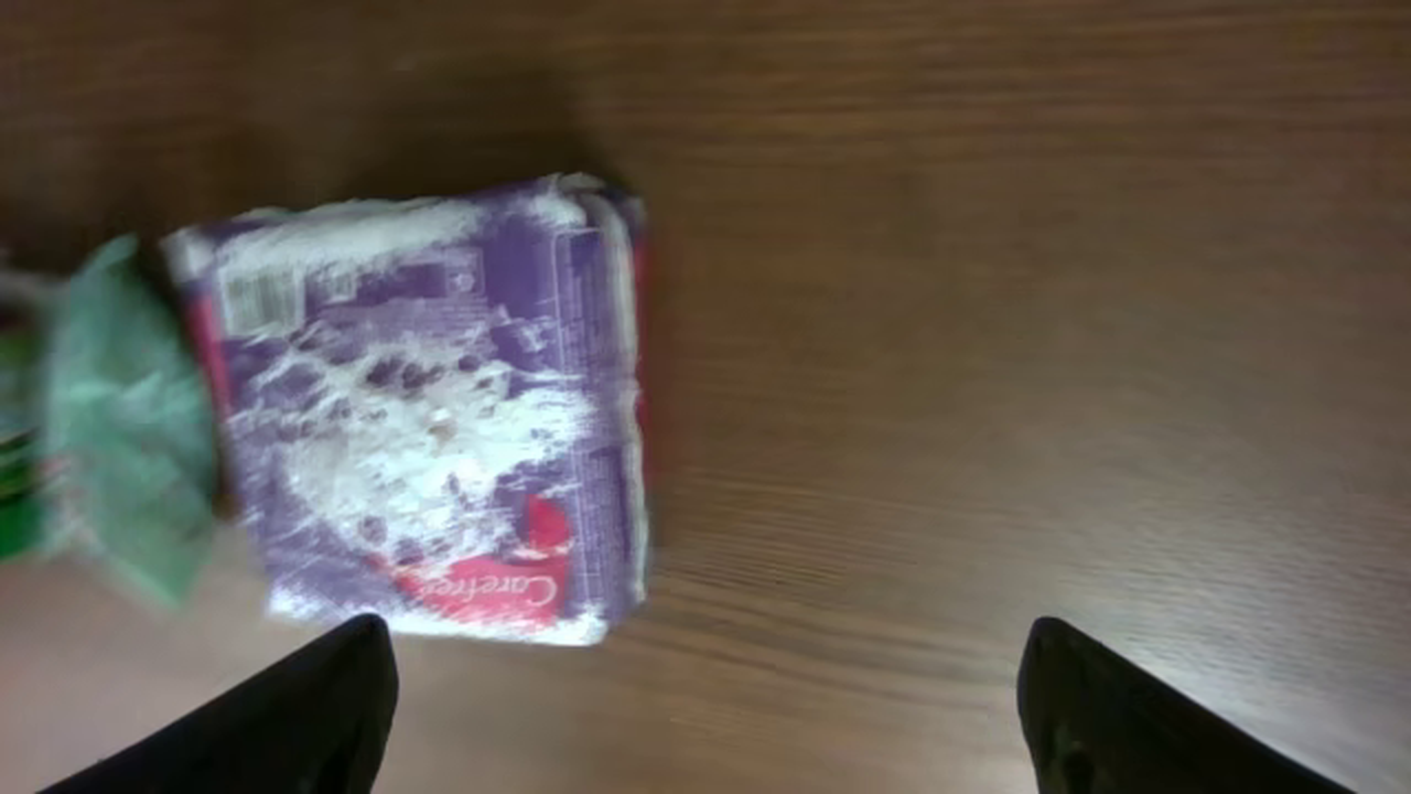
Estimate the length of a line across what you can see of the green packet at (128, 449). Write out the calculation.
True size ≈ 12.9 cm
Endpoints: (128, 237), (128, 583)
Apparent size = 583 − 237 = 346 px
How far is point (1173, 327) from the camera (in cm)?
19.1
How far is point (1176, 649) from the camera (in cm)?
21.0
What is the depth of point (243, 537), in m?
0.293
